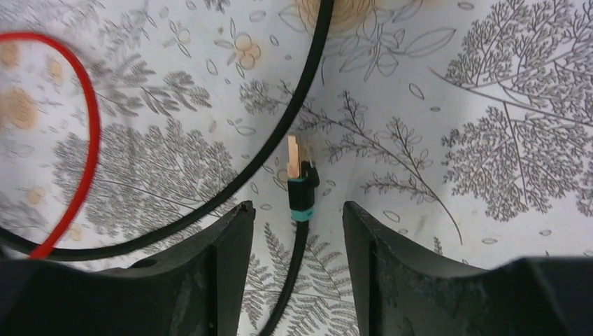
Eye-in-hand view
- nearest to gripper (the flowery cloth @ column 489, row 105 | the plug @ column 302, row 183): The plug
